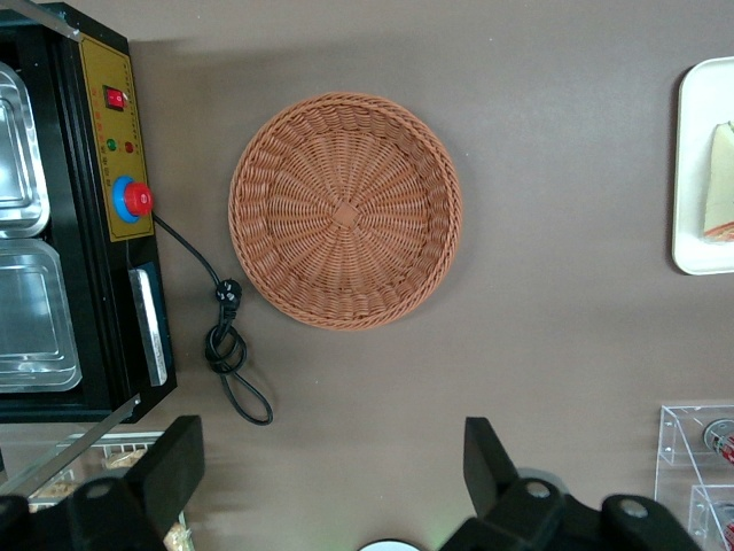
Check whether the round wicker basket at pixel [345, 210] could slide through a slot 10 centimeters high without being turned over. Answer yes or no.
Yes
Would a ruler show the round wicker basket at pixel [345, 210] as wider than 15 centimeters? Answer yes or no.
Yes
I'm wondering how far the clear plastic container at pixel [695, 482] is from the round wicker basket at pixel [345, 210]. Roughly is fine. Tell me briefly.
Estimated: 65 centimeters.
